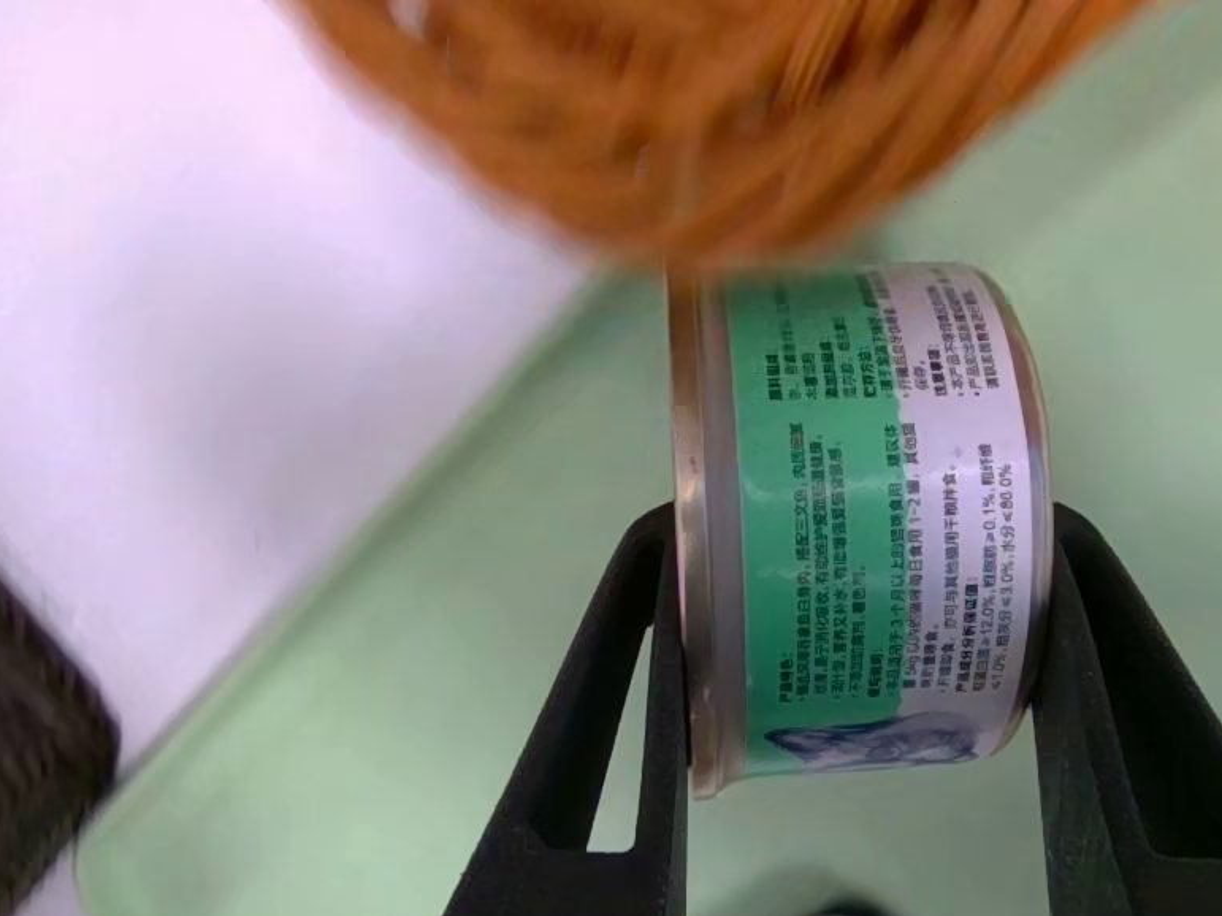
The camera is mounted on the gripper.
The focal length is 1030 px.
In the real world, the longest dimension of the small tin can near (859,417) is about 5.4 centimeters.
